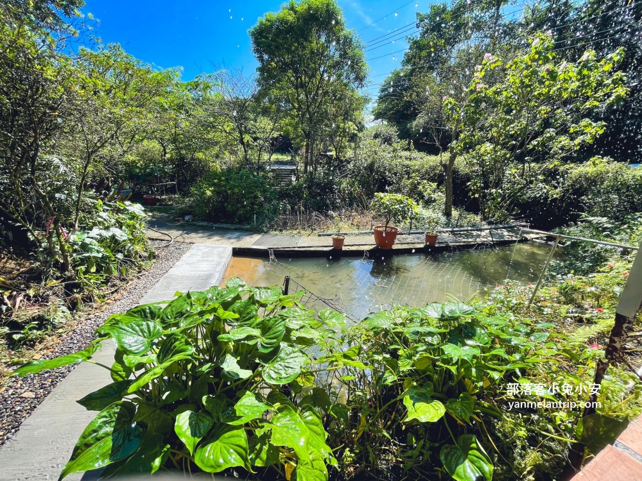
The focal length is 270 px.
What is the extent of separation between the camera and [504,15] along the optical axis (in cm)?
802

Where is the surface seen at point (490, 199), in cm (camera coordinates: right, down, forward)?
(482, -118, 757)

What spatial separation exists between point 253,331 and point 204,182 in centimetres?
721

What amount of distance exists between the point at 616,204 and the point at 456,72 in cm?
520

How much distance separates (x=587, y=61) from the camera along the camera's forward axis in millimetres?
5570

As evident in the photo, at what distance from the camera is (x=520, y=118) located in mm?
6617

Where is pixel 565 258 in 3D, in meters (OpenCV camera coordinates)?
(4.66, 0.34, 5.07)

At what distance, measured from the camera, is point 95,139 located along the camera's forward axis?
3098mm

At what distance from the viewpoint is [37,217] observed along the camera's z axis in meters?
3.36

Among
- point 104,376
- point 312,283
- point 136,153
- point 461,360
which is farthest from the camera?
point 136,153

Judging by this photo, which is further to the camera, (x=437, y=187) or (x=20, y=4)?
(x=437, y=187)

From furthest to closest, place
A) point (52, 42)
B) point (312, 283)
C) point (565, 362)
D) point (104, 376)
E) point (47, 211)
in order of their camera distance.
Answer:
point (312, 283)
point (47, 211)
point (52, 42)
point (104, 376)
point (565, 362)

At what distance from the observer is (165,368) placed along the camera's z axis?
1.00 meters

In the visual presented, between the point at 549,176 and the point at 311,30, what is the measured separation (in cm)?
834

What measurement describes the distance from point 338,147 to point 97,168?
7.52 m

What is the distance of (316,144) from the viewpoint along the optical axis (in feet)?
32.5

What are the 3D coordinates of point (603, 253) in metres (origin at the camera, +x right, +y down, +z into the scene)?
(4.10, 0.18, 3.86)

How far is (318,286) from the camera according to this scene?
13.8 feet

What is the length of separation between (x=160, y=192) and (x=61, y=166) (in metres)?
7.49

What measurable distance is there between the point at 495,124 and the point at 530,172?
1.93 m

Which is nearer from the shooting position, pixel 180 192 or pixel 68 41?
pixel 68 41

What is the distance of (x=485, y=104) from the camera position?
6754 millimetres

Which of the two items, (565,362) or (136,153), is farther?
(136,153)
